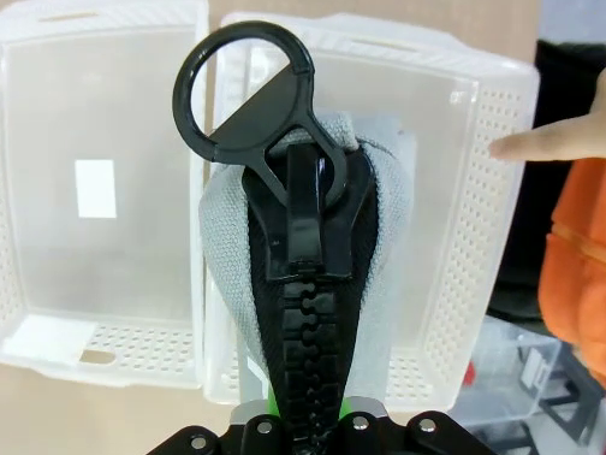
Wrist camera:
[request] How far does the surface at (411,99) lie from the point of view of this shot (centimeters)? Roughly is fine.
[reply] 33 cm
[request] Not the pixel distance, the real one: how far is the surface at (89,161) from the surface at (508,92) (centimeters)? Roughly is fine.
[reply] 34 cm
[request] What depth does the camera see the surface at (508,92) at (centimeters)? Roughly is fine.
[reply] 29 cm
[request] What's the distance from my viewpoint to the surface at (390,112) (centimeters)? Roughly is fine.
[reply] 34 cm
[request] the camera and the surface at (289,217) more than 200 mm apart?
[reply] no
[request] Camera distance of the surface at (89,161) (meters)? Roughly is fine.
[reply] 0.33 m
